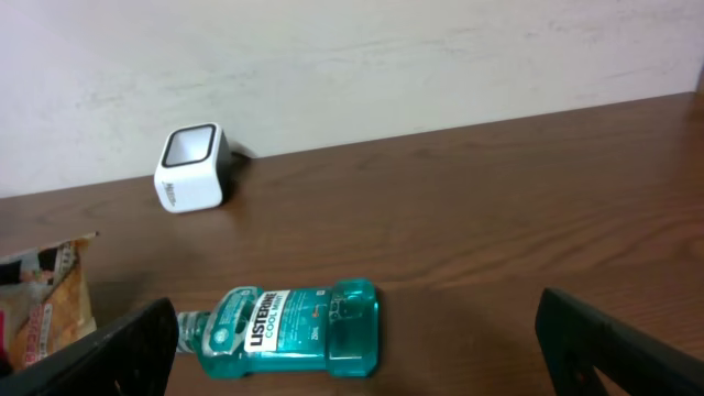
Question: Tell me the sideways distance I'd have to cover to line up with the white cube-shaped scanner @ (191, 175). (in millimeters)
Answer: Estimate: 209 mm left.

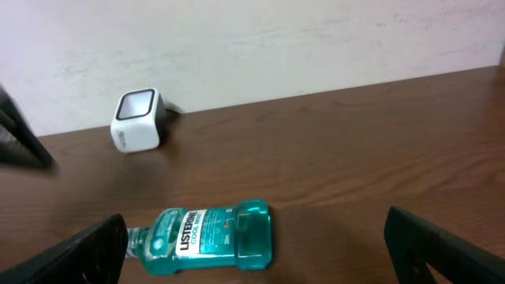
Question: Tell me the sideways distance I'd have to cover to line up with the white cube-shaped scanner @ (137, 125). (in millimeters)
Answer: Estimate: 208 mm left.

